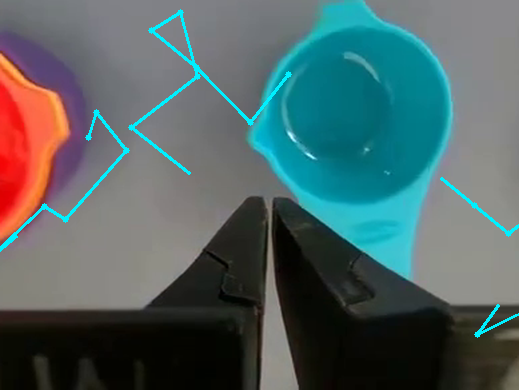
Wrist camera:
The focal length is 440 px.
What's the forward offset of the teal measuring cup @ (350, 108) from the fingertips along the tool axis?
9.7 cm
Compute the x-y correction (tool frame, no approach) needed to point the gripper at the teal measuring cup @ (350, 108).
right 4.2 cm and up 0.2 cm
